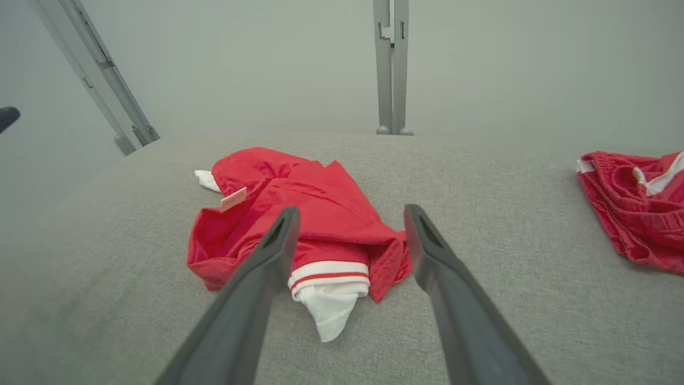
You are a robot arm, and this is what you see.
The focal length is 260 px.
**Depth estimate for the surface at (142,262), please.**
11.8 in.

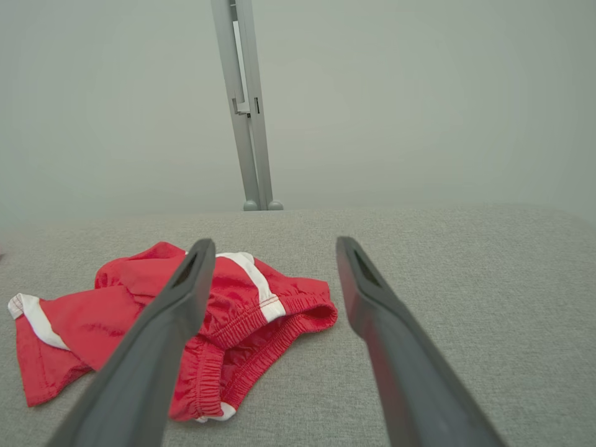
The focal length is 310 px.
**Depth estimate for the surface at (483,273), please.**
13.4 in.

